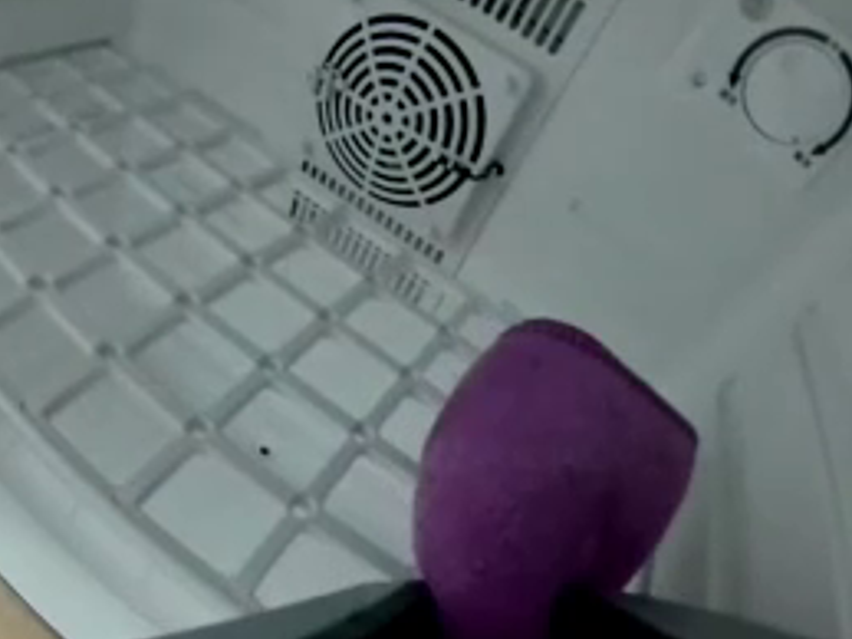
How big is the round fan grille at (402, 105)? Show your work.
True span ~ 7.9 cm
Edges: (402, 14), (402, 209)
Span in pixels = 209 - 14 = 195 px
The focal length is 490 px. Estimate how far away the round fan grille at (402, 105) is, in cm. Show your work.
Depth = focal length * true span / span in pixels = 490 * 7.9 / 195 = 19.9 cm
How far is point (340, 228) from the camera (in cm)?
22.0
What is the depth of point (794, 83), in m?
0.143
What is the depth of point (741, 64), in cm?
14.7
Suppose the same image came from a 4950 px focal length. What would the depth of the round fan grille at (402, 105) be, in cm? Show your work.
Depth = focal length * true span / span in pixels = 4950 * 7.9 / 195 = 200.5 cm
